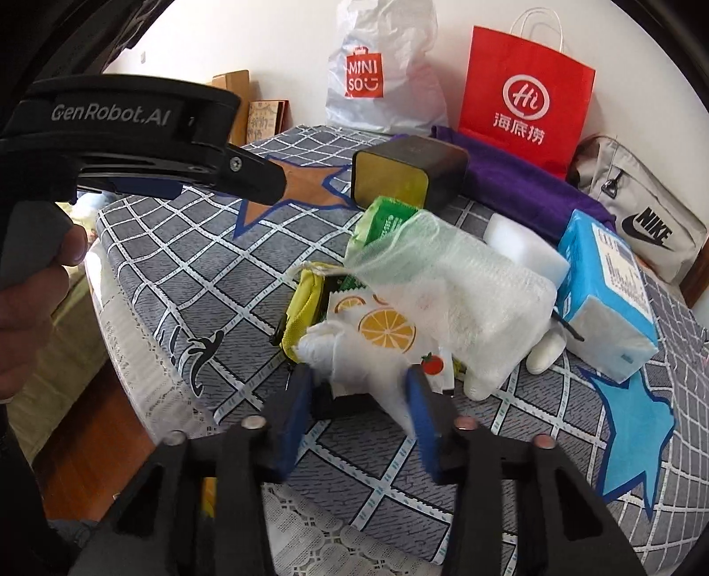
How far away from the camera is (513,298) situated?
13.7 centimetres

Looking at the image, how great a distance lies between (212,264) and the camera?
0.647ft

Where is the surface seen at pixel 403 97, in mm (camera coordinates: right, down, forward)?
(75, -353, 372)

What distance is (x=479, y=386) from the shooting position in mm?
129

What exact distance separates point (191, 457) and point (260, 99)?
1037 millimetres

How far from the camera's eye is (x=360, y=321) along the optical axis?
5.44 inches

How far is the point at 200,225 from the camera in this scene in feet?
0.76

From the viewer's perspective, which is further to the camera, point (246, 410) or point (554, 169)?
point (554, 169)

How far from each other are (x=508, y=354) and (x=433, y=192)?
0.520ft

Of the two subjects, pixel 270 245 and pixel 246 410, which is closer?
pixel 246 410

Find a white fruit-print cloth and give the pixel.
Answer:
[368,337]

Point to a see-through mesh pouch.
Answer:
(465, 284)

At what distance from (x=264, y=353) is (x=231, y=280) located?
0.07 meters

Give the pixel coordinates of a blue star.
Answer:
(629, 417)

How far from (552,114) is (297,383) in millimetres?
533

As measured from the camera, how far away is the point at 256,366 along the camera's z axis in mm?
144

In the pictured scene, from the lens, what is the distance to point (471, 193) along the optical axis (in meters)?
0.29

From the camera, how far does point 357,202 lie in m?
0.27

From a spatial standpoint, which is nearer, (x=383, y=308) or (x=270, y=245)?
(x=383, y=308)

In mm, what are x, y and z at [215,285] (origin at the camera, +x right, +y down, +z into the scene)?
(-108, -12, 184)

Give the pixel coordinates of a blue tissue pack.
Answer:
[607,297]
